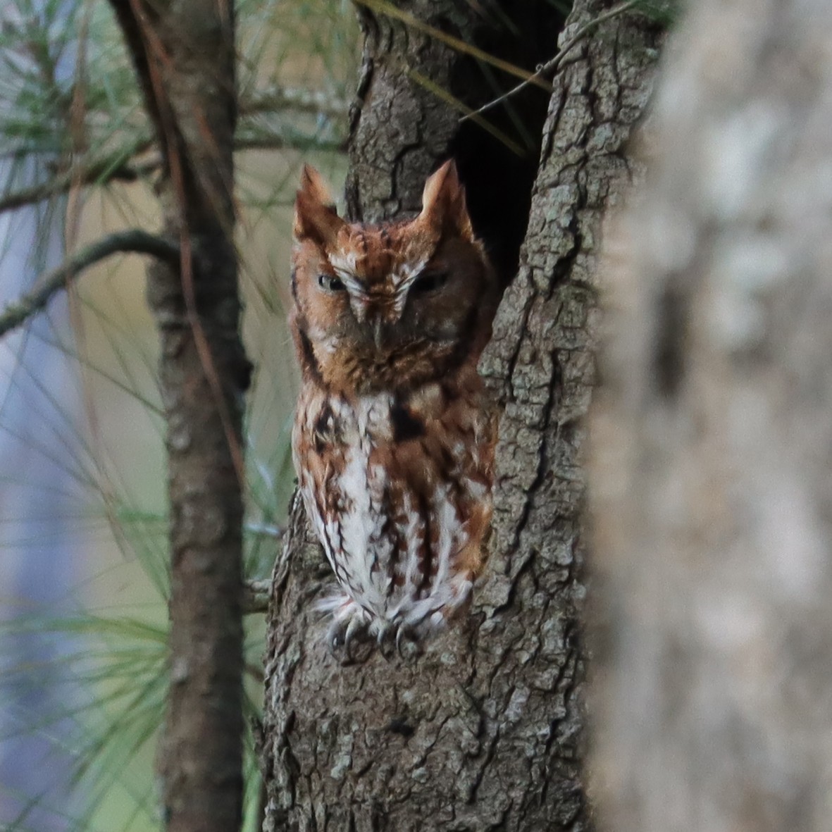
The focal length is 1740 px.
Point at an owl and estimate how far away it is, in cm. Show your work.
Location: (393, 407)
Endpoints: (386, 224), (399, 647)
Size in pixels = √((399 - 386)² + (647 - 224)²) = 423 px
Real size ≈ 16.0 cm
Depth = focal length · real size / size in pixels = 1740 · 16.0 / 423 = 65.8 cm
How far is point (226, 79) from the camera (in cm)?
67.2
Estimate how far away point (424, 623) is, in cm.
61.8
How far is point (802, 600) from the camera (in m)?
0.33
